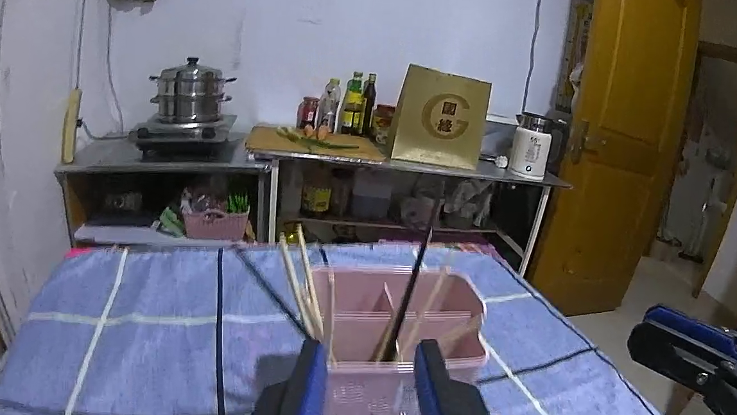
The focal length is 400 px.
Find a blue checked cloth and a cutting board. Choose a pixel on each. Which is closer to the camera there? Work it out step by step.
Blue checked cloth: at (112, 360), depth ≈ 35.3 cm
Cutting board: at (266, 140), depth ≈ 121.2 cm
Depths: 35.3 < 121.2
Closer: blue checked cloth
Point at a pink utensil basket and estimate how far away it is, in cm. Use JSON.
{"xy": [372, 412], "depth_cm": 30.7}
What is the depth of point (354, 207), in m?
1.612
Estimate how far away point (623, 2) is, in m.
1.156
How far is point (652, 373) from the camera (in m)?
1.485
